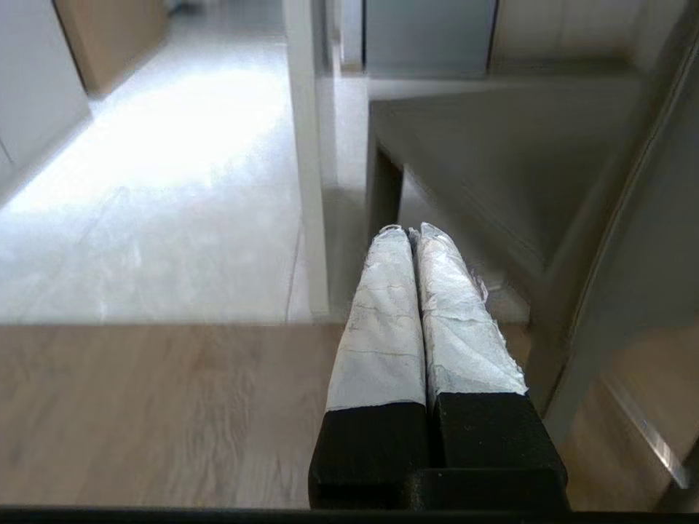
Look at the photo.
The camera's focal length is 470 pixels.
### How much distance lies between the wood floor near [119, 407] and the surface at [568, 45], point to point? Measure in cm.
265.3 cm

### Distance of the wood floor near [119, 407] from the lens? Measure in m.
0.936 m

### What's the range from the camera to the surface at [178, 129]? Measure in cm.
194.8 cm

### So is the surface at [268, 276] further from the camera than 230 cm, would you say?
no

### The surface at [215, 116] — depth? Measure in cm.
204.0 cm

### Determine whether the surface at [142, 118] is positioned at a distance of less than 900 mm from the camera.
no

